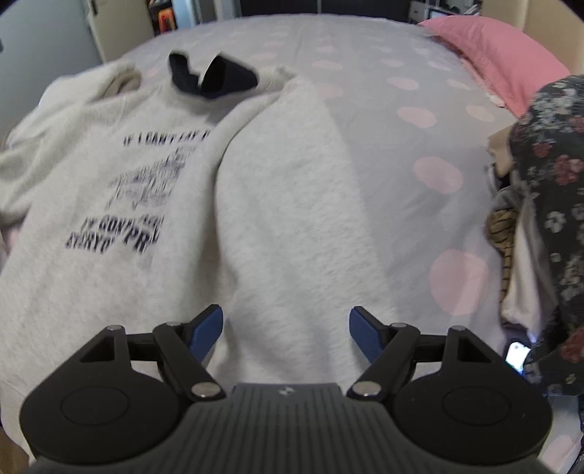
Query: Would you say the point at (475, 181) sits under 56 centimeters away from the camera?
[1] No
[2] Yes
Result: 2
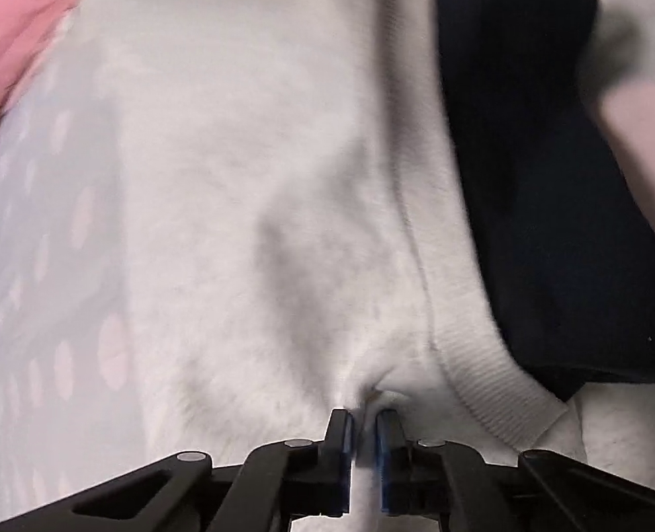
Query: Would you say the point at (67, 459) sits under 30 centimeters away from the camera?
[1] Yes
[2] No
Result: 2
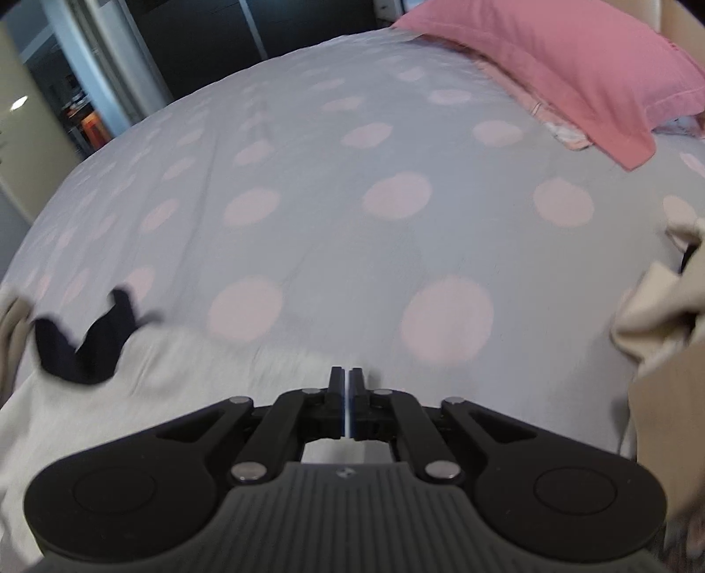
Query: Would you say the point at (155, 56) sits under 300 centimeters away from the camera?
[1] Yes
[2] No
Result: 1
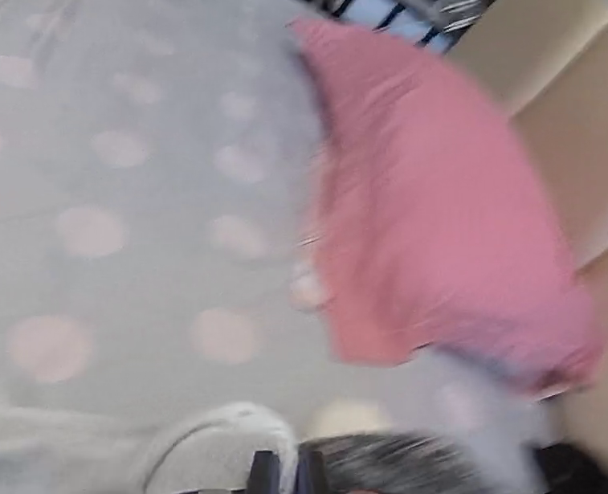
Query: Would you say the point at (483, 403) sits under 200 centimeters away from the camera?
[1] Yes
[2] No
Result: 1
